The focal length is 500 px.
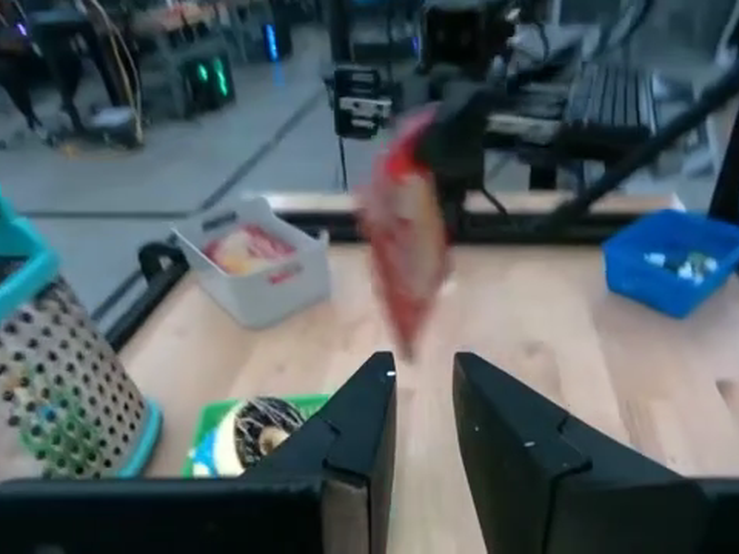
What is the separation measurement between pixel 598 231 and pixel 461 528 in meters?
0.469

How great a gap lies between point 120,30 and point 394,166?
468.1 centimetres

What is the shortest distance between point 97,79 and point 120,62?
421 millimetres

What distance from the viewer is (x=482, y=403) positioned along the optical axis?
8.3 cm

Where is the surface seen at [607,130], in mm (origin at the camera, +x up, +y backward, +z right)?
(235, -793, 381)

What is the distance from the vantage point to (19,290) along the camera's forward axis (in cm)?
32.4

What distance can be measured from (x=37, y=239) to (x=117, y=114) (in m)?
4.546

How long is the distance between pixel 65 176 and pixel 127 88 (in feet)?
3.575

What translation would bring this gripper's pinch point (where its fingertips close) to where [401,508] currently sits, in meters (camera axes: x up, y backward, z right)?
(-0.160, -0.276, 0.013)

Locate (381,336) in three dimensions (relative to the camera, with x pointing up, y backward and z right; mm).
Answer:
(-67, -559, 13)

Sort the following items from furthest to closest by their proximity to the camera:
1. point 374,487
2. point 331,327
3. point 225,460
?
1. point 331,327
2. point 225,460
3. point 374,487

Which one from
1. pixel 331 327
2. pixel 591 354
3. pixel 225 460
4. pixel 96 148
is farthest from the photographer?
pixel 96 148

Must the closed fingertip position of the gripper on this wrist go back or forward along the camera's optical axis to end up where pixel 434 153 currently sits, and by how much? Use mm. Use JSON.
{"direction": "forward", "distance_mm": 229}

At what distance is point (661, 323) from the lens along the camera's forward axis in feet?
1.756

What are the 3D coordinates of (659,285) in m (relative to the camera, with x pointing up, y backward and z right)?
(-0.009, -0.536, 0.316)

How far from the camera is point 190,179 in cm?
336.2

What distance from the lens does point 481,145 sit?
1.228 ft

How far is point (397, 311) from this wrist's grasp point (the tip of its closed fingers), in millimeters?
228

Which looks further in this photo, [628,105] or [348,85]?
[628,105]

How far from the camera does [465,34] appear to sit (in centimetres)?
37.2

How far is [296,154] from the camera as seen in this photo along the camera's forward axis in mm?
3585

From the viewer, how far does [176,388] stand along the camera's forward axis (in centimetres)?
51.9

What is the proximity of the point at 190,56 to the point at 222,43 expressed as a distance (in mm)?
434

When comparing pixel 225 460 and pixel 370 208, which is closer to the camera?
pixel 370 208

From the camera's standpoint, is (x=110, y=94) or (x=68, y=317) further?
(x=110, y=94)

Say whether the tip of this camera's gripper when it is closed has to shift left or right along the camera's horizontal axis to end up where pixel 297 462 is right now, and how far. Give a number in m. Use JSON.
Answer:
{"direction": "left", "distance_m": 0.020}

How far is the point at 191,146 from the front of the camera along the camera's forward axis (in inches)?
155.26
